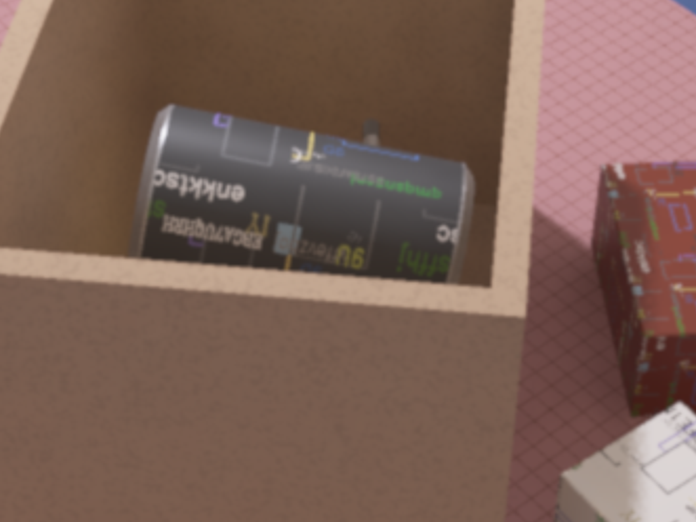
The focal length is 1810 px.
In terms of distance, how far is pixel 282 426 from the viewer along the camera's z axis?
0.635 meters

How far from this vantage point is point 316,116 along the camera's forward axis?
2.997 feet

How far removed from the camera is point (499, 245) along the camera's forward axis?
0.607m

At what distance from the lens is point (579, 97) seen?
1.010 meters

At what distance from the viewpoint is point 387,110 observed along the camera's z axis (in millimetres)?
905

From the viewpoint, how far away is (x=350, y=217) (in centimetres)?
67.0

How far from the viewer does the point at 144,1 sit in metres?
0.874

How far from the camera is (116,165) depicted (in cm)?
84.7

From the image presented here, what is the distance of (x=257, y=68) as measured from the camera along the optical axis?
0.896 m
